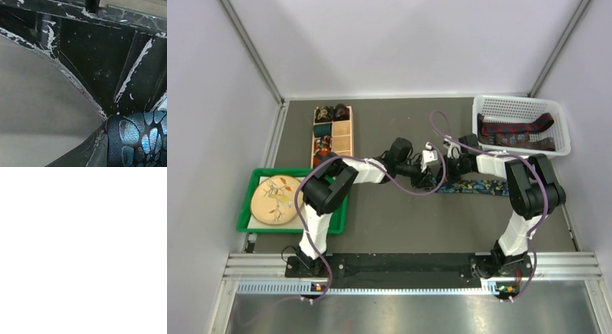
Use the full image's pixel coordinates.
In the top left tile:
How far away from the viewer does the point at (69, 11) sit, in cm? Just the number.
9.2
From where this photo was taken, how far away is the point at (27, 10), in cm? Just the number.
10.2
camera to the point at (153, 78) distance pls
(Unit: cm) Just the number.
12.9
